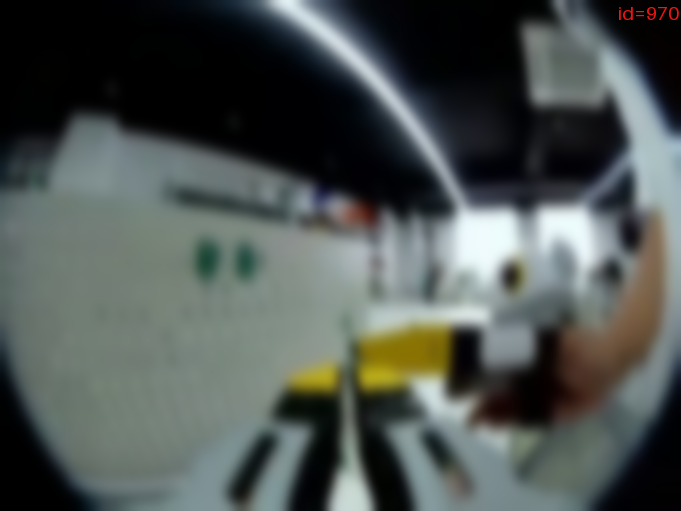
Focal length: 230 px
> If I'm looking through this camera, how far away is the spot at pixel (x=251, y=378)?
0.25 m.
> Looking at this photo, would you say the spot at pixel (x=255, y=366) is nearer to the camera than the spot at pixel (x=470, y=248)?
Yes.
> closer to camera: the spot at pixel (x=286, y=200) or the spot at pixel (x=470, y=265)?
The spot at pixel (x=286, y=200).
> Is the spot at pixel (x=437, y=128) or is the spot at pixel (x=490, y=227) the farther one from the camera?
The spot at pixel (x=490, y=227).
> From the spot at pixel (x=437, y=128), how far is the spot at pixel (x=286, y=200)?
2.28 m.
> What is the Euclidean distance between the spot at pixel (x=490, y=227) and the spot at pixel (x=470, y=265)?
1.12 m.
